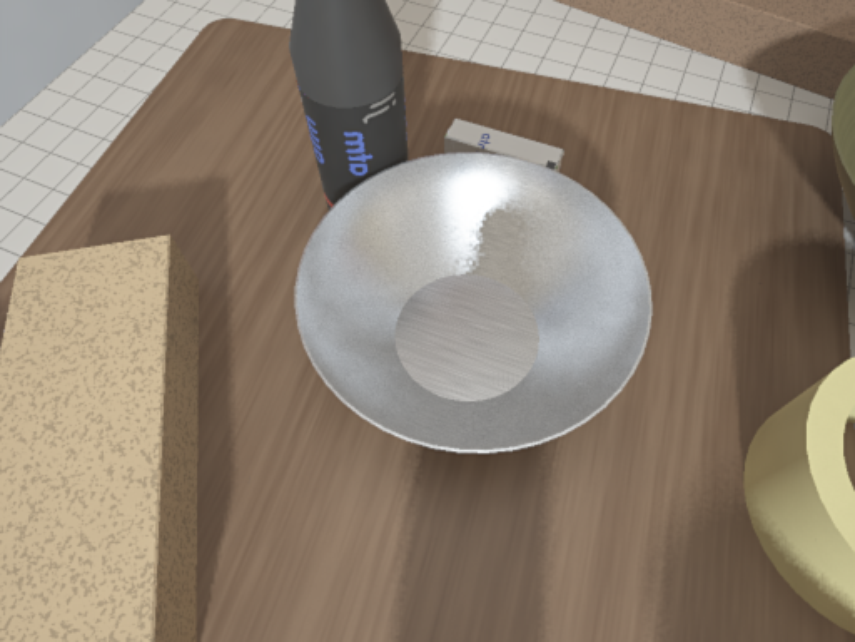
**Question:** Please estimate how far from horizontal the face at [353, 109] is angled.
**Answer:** 89°

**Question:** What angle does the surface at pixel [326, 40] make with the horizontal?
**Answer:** 71°

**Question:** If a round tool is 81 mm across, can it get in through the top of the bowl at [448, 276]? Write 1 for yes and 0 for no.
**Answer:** 1

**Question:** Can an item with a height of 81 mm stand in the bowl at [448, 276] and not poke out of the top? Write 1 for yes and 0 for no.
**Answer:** 0

